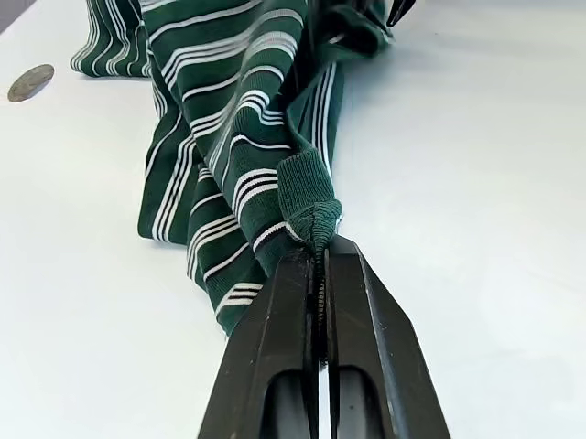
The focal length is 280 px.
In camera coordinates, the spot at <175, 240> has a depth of 0.17 m.
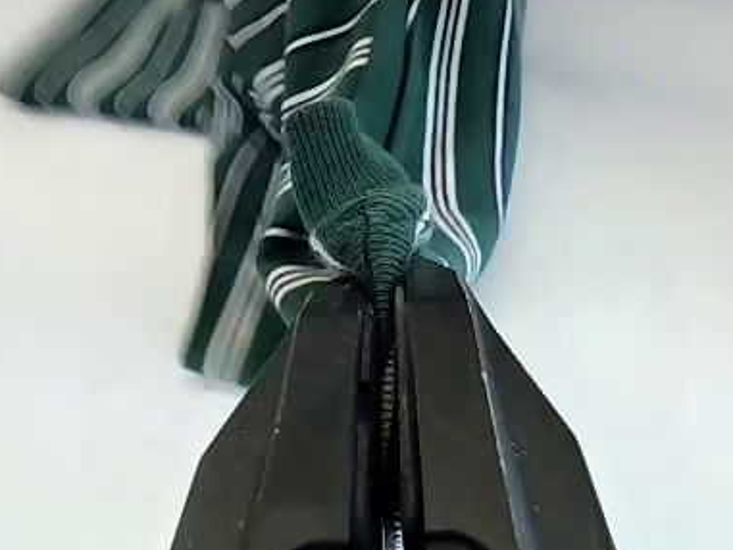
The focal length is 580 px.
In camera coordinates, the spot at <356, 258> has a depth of 0.09 m.
